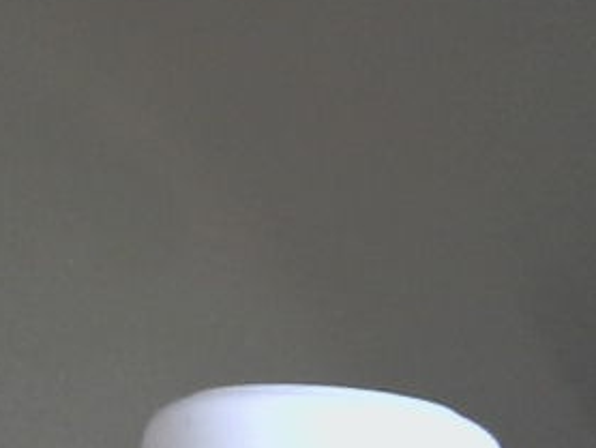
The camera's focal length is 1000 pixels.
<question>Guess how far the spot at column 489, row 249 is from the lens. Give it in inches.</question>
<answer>Looking through the camera, the spot at column 489, row 249 is about 9.3 inches away.</answer>
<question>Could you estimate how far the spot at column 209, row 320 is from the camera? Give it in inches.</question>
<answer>Along the camera's viewing axis, the spot at column 209, row 320 is 9.7 inches out.</answer>
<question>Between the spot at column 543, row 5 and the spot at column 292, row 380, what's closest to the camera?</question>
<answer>Between the spot at column 543, row 5 and the spot at column 292, row 380, the one that comes first in depth is the spot at column 543, row 5.</answer>
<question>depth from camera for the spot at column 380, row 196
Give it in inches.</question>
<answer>From the lens, the spot at column 380, row 196 is about 9.1 inches away.</answer>
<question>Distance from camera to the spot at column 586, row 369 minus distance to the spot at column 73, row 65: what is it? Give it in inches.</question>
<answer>The additional distance from the camera to the spot at column 586, row 369, beyond the spot at column 73, row 65, is 1.5 inches.</answer>
